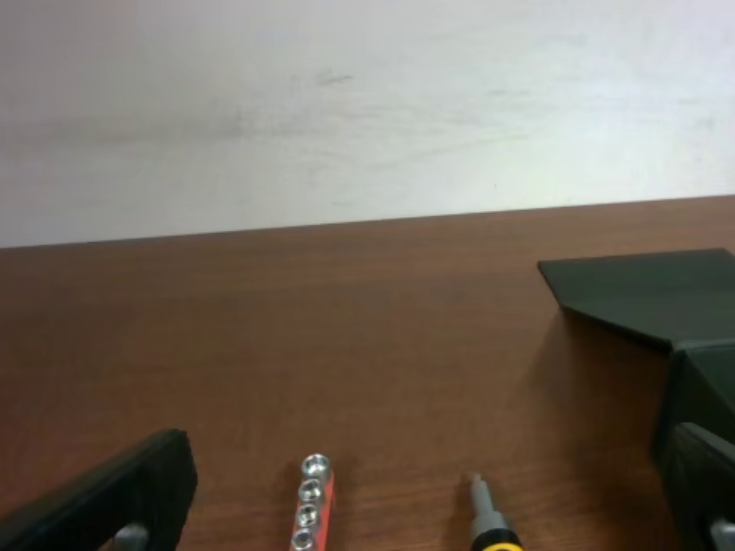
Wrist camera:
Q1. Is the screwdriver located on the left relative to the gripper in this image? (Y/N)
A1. N

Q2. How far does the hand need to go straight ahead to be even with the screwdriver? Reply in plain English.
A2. In the gripper's forward direction, the gap from the tips to the screwdriver measures 9.1 centimeters.

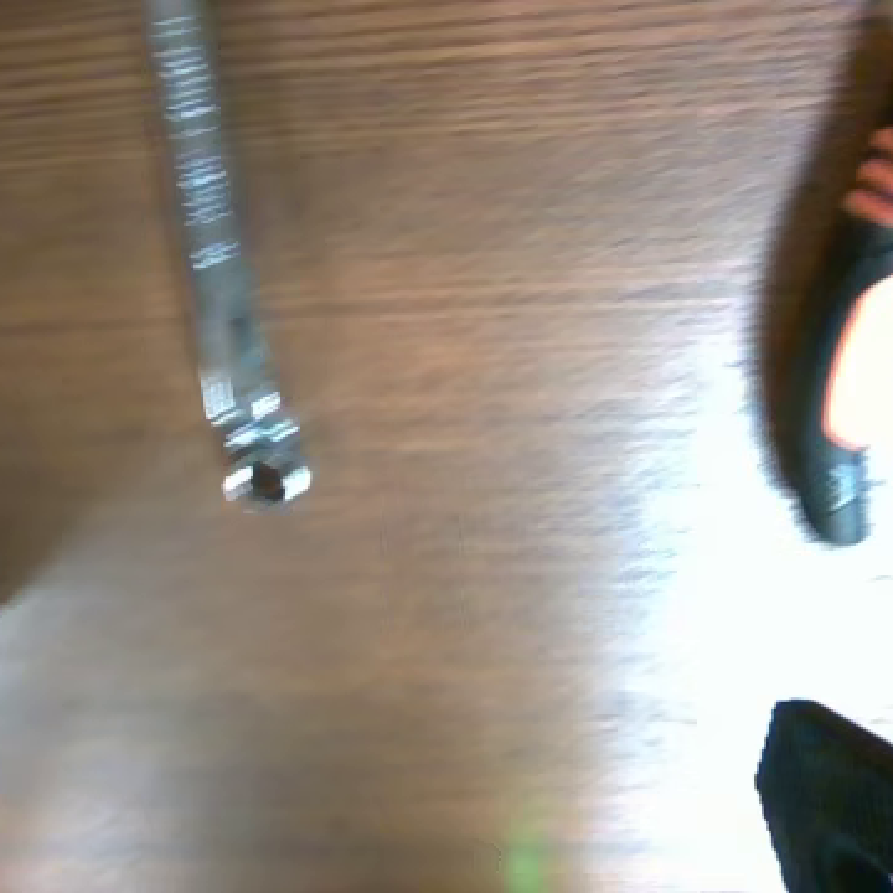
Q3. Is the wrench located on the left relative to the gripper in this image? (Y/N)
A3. Y

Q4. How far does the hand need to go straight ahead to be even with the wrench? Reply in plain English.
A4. In the gripper's forward direction, the gap from the tips to the wrench measures 9.2 centimeters.

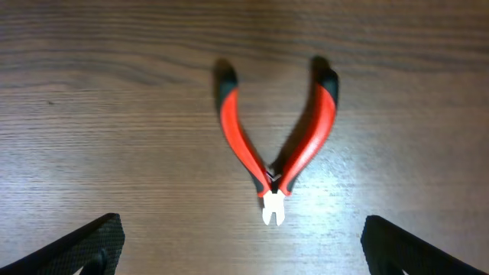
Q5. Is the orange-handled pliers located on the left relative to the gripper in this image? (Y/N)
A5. N

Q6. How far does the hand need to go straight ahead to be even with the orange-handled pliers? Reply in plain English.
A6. In the gripper's forward direction, the gap from the tips to the orange-handled pliers measures 6.1 centimeters.

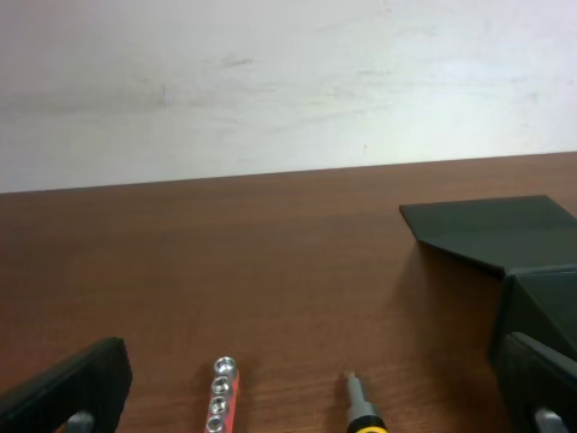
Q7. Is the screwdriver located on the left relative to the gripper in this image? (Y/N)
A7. N

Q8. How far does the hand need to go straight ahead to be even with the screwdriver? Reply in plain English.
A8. In the gripper's forward direction, the gap from the tips to the screwdriver measures 9.4 centimeters.

